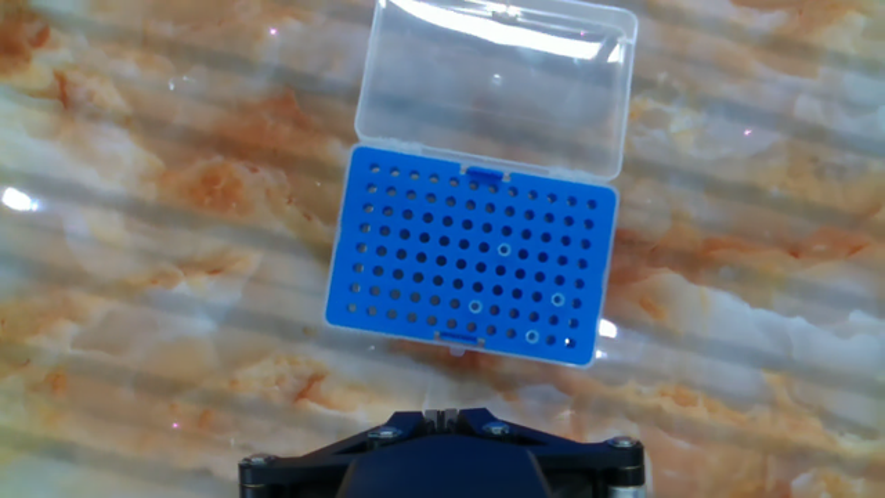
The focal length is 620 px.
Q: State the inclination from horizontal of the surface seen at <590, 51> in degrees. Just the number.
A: 1
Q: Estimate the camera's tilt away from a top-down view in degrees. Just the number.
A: 4
